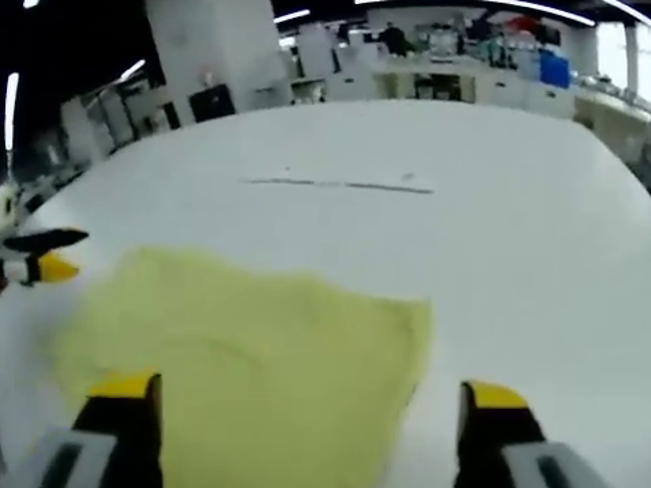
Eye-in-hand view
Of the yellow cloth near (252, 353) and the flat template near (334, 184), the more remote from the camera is the flat template.
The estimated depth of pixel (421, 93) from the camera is 12.9 ft.
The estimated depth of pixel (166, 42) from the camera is 7.8 ft.
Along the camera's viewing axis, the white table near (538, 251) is 0.7 ft out.
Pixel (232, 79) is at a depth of 8.0 ft.
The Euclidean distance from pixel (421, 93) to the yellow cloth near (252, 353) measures 15.6 ft.
